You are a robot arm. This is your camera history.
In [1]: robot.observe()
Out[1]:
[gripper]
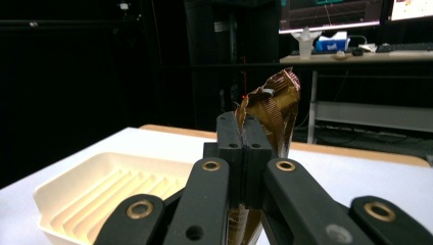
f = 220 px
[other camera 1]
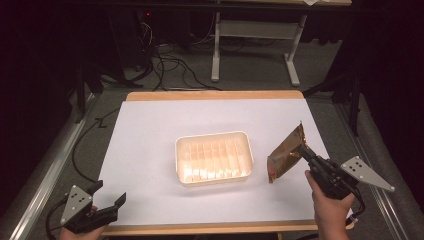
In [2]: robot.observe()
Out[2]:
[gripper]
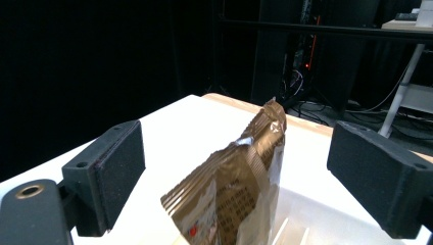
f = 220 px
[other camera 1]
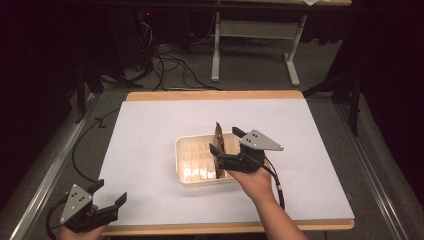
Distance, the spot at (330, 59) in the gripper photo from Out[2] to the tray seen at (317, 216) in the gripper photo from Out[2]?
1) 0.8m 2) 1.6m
2

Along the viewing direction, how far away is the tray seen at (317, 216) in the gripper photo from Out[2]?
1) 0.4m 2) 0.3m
2

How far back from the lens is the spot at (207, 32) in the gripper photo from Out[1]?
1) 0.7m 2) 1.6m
2

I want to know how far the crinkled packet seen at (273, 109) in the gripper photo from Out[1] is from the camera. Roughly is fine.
0.1m.

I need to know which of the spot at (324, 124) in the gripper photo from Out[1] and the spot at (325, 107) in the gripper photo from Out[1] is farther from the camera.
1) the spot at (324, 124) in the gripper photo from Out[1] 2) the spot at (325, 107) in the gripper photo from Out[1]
1

